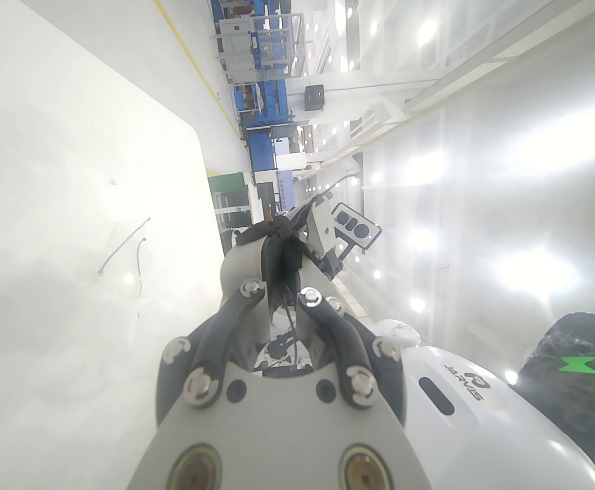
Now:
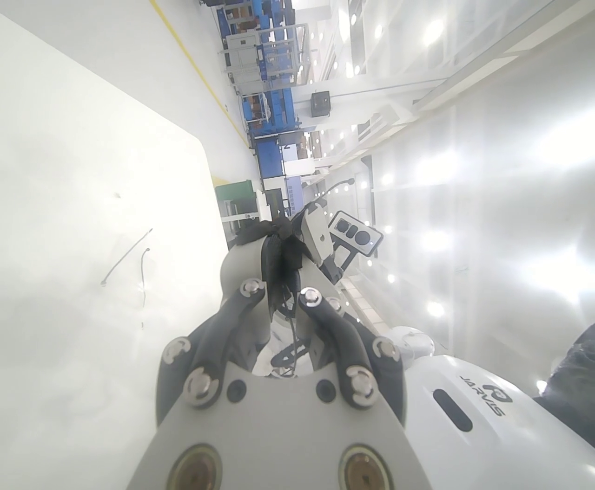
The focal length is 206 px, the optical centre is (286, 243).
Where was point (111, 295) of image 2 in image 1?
[108, 285]
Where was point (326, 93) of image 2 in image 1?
[320, 86]
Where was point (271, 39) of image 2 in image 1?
[266, 26]
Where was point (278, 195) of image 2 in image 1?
[270, 188]
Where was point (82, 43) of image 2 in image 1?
[63, 16]
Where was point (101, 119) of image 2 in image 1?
[96, 101]
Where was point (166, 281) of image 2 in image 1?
[161, 272]
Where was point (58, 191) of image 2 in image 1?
[53, 175]
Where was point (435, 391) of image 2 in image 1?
[420, 379]
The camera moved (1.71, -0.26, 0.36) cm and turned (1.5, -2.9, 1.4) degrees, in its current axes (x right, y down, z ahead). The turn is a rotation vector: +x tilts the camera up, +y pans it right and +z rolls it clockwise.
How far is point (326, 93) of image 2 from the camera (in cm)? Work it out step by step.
Same point in image 1: (320, 86)
Lens distortion: small
With the camera's turn undone = (320, 86) rotated by (-1.5, 2.9, -1.4) degrees = (326, 92)
Parallax in y = 92 - 93 = -1 px, too small to triangulate
Estimated depth ≈ 497.1 cm
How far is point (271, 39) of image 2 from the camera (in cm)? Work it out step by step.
Same point in image 1: (266, 26)
Lens distortion: small
With the camera's turn undone = (266, 26) rotated by (-1.5, 2.9, -1.4) degrees = (272, 38)
Parallax in x = 272 - 271 = 1 px, too small to triangulate
Estimated depth ≈ 413.6 cm
